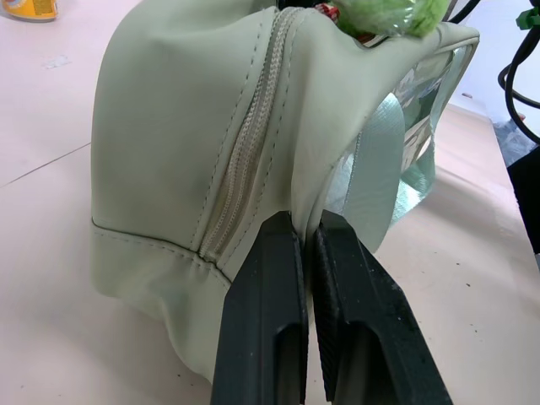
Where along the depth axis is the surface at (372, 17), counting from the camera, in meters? Depth: 0.095 metres.
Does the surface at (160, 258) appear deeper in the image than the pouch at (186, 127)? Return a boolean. True
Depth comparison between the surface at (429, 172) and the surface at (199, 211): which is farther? The surface at (429, 172) is the more distant one.
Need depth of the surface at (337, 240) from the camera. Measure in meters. Estimated at 0.073 metres.
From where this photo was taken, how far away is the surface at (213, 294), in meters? About 0.114 metres.
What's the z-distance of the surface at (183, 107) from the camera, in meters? I'd say 0.100 metres.
